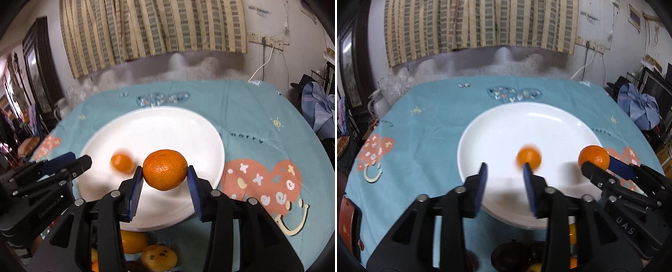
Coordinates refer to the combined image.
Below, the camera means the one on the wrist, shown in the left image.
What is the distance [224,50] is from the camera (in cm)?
57.5

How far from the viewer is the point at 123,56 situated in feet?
2.233

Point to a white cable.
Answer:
(264, 63)

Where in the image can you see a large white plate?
[167,125]

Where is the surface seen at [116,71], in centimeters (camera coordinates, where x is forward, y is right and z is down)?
(92.8, -41.6, -55.4)

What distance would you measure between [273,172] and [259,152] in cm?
4.8

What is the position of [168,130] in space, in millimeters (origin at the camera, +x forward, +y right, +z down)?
(261, 6, -12)

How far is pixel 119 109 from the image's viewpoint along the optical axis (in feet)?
1.235

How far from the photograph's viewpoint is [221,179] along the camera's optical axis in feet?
0.555

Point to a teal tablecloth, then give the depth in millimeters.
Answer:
(251, 109), 273 millimeters

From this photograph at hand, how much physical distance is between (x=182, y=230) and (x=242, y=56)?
1.023 m

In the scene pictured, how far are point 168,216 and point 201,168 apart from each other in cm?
8.7

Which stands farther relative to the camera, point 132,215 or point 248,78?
point 248,78

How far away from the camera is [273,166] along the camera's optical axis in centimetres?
15.3

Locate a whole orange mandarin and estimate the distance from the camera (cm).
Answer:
(165, 169), 10.6 cm

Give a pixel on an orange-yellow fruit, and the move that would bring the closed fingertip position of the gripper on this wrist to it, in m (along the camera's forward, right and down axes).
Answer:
(133, 240), offset (-0.028, -0.036, 0.076)

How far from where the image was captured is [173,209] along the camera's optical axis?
14.2 cm

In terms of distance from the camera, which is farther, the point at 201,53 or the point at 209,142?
the point at 201,53

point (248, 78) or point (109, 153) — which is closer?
point (109, 153)

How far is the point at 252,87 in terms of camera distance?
36.7 cm

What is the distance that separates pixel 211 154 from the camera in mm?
188

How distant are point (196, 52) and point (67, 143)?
91.1 cm
